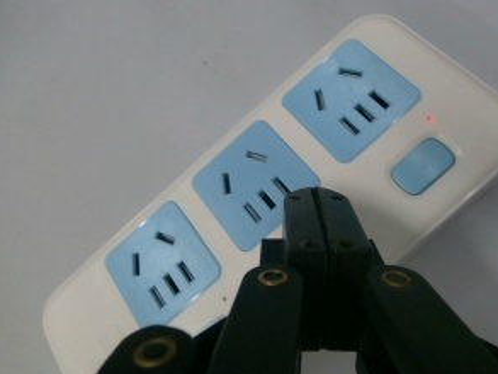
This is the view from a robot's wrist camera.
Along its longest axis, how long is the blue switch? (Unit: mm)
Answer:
18 millimetres
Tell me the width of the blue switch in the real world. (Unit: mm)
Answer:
11 millimetres
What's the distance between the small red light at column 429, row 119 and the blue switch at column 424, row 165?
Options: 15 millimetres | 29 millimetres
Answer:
15 millimetres
